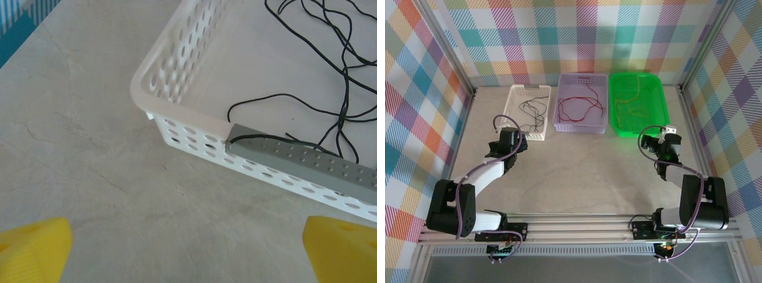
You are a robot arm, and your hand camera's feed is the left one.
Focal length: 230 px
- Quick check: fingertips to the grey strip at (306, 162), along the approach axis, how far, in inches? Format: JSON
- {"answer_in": 1.0}
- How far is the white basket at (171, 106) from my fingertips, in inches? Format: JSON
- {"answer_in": 2.6}
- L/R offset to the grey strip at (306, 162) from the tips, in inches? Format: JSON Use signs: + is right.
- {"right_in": 2.2}
